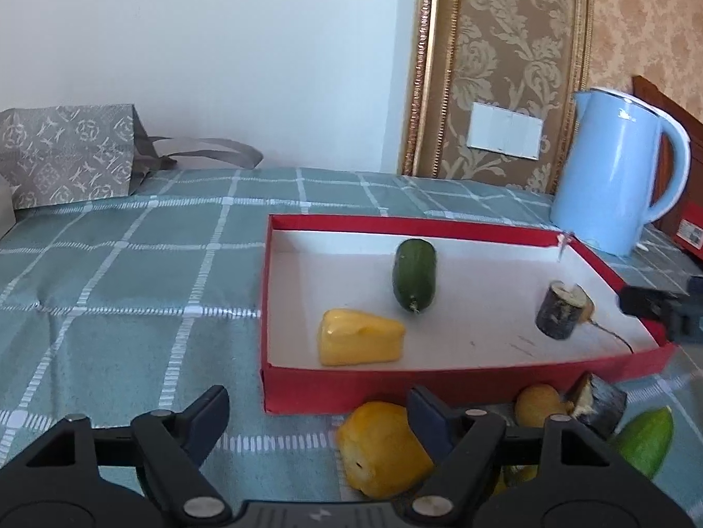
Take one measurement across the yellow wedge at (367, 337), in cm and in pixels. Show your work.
Actual size ≈ 4.9 cm
Endpoints: (317, 337), (404, 337)
Size in the image = 404 - 317 = 87 px
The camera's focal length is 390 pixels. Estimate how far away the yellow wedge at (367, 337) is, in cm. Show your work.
Depth = focal length · actual size / size in the image = 390 · 4.9 / 87 = 22.0 cm
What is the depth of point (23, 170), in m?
0.372
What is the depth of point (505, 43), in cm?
55.9
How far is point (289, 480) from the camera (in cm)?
16.1
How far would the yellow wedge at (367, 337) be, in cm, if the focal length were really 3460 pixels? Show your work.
Depth = focal length · actual size / size in the image = 3460 · 4.9 / 87 = 194.9 cm
